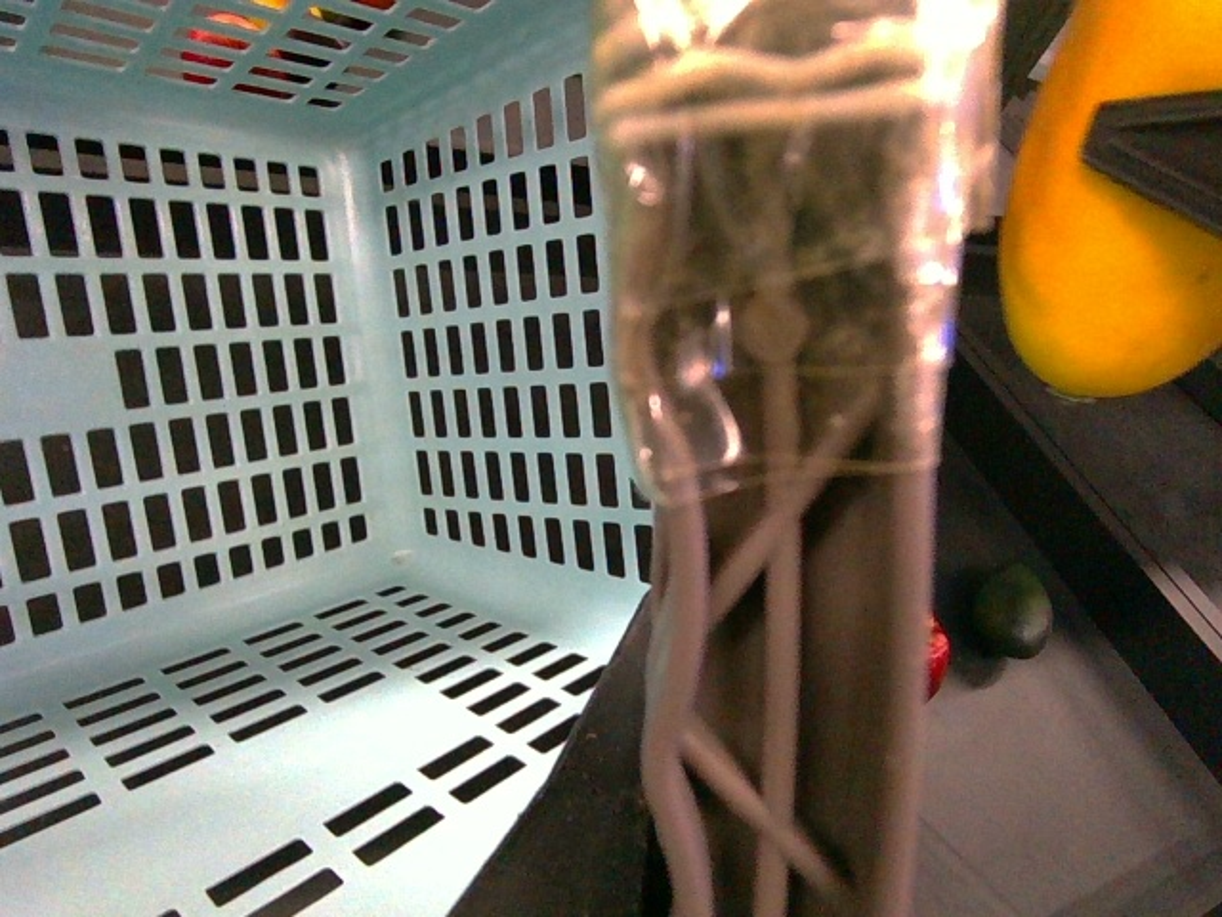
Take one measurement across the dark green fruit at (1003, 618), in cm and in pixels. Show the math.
Physical span ≈ 7.5 cm
Opposite edges: (976, 632), (1049, 596)
Span in the image = √((1049 - 976)² + (632 - 596)²) = 81 px
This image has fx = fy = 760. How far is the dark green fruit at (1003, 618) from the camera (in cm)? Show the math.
Depth = focal length × physical span / span in the image = 760 × 7.5 / 81 = 70.4 cm
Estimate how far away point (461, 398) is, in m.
0.365
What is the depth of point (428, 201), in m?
0.301
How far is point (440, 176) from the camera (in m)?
0.295
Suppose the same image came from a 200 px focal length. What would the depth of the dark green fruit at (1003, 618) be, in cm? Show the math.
Depth = focal length × physical span / span in the image = 200 × 7.5 / 81 = 18.5 cm
